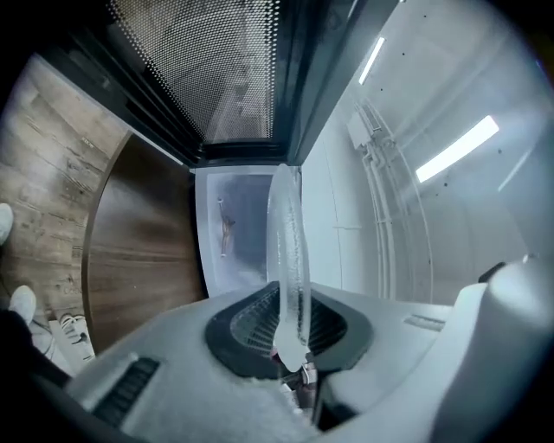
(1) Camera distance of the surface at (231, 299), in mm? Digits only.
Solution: 78
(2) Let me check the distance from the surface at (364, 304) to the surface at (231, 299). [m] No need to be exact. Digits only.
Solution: 0.08
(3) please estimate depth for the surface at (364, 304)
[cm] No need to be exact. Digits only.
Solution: 6
